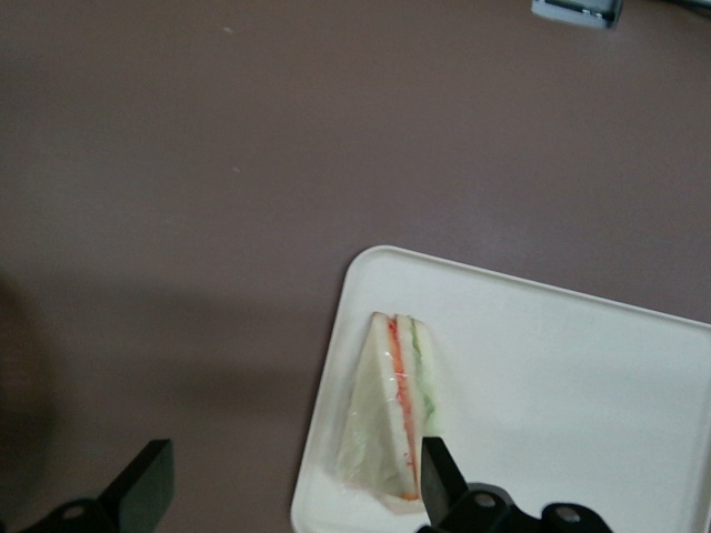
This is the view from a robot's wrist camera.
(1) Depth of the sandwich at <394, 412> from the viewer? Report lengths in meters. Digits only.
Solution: 0.35
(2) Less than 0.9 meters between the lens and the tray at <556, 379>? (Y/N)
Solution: Y
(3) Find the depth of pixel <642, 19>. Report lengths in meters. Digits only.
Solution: 0.40
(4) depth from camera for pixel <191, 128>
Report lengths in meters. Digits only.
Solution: 0.36
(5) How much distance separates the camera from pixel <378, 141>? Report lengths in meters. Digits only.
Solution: 0.37
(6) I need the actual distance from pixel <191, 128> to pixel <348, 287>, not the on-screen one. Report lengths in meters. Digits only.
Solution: 0.19
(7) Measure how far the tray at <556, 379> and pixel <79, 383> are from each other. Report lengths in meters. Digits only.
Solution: 0.41
